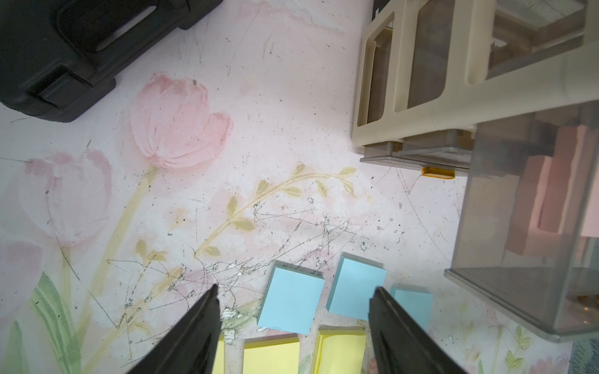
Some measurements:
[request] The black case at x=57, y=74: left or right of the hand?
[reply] Left, as far as I can tell.
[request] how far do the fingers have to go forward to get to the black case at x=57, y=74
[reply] 137 millimetres in the pointing direction.
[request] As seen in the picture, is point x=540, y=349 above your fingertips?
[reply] No.
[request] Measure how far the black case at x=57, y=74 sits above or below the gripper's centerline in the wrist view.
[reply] Nudge it 84 millimetres up.
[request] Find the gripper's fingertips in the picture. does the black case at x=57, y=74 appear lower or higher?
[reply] The black case at x=57, y=74 is higher in the picture.
